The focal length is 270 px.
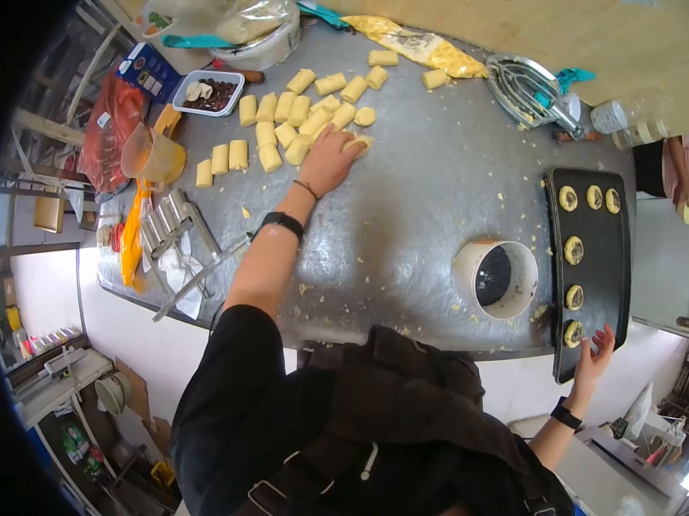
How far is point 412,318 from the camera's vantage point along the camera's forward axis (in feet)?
1.768

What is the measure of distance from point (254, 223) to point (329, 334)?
0.911 ft

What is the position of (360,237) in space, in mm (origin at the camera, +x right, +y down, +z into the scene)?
(31, -40, 529)

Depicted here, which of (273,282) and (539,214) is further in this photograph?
(539,214)

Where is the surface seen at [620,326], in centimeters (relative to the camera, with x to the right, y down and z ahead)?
(91.2, 24.0, 50.2)

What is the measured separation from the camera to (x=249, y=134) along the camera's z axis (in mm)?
512

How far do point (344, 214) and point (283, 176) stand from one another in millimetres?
149

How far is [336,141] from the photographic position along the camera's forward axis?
437mm

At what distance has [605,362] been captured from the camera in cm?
26.8

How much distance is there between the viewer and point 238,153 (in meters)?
0.491

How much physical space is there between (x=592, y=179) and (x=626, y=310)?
473 millimetres

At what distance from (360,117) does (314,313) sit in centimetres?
40.1

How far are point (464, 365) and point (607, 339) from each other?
305 mm

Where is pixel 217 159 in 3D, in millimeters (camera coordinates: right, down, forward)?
(-277, -206, 495)

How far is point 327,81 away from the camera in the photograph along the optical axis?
1.553ft

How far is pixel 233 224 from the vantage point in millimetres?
532

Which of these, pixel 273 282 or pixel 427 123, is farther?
pixel 427 123

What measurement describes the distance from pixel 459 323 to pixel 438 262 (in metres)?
0.152

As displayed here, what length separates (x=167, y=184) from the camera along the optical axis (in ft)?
1.701

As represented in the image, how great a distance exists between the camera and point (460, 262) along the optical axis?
49.8 centimetres
